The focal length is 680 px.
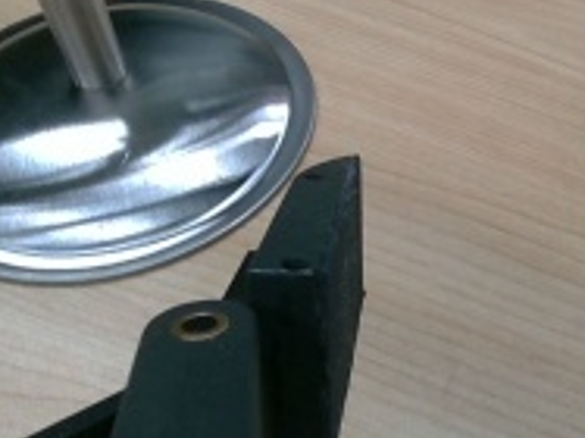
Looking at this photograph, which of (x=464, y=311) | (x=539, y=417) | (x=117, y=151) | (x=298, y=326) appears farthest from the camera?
(x=117, y=151)

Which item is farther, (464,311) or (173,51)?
(173,51)

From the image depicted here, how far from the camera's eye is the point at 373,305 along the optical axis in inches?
8.19

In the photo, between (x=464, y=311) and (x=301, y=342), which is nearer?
(x=301, y=342)

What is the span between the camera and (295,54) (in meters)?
0.276

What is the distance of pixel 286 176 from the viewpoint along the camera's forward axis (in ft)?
0.783

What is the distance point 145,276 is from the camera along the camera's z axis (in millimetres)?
223

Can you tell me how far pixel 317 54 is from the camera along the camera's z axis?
28.0 cm

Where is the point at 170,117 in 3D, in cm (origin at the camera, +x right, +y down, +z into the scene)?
(-4.2, -3.7, 25.3)

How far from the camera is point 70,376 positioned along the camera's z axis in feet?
0.675

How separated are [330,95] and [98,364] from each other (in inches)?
4.93

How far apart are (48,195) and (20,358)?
2.16 inches

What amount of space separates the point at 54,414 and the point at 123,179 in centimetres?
7.6

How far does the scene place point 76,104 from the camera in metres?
0.256

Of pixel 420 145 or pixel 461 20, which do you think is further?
pixel 461 20

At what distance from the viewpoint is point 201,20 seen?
0.942 feet

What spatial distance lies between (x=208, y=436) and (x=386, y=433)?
0.136 m

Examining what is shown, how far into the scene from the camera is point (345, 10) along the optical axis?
0.972 feet

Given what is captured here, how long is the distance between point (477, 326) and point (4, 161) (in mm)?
165

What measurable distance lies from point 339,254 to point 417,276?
5.14 inches

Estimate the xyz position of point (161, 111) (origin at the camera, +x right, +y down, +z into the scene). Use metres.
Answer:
(-0.045, -0.039, 0.253)

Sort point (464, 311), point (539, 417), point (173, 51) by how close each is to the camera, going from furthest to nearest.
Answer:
1. point (173, 51)
2. point (464, 311)
3. point (539, 417)

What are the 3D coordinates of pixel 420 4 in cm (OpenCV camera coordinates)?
(5.7, -9.7, 29.6)
